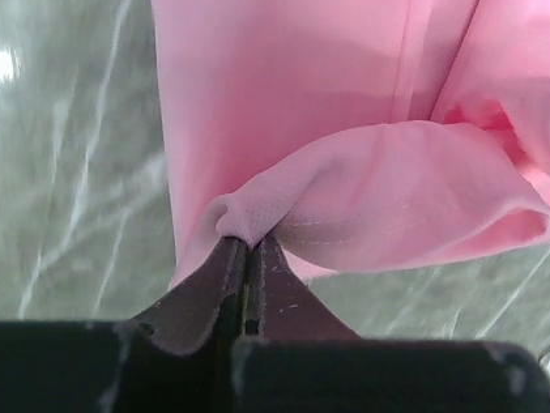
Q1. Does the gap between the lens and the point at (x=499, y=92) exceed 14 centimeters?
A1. Yes

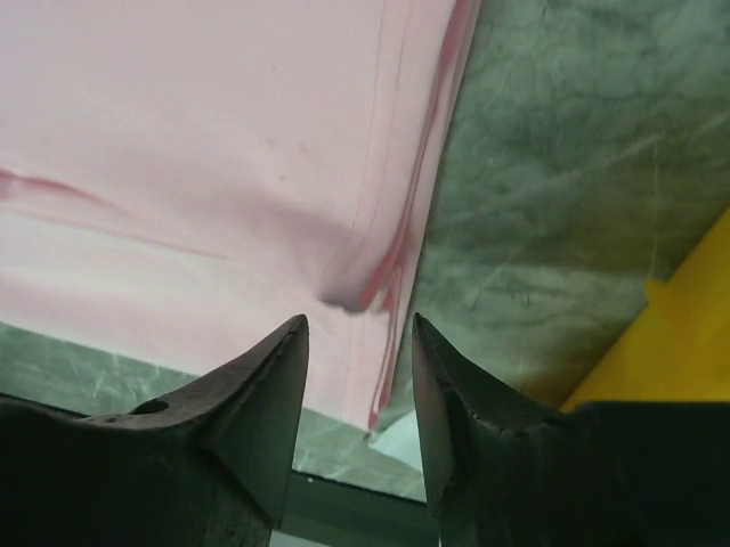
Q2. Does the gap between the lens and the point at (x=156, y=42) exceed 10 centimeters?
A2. Yes

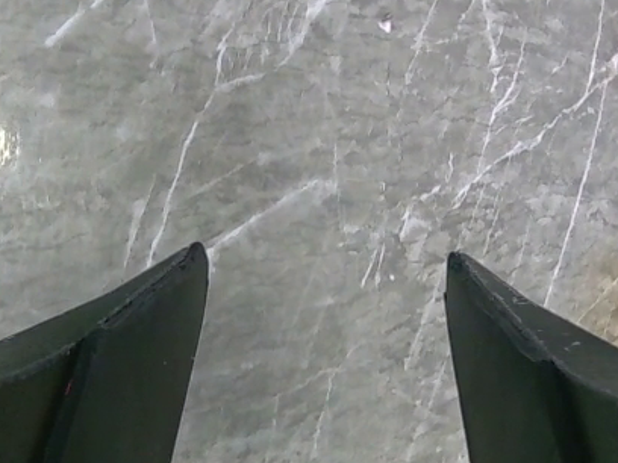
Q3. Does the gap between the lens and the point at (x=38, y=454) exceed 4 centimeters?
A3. Yes

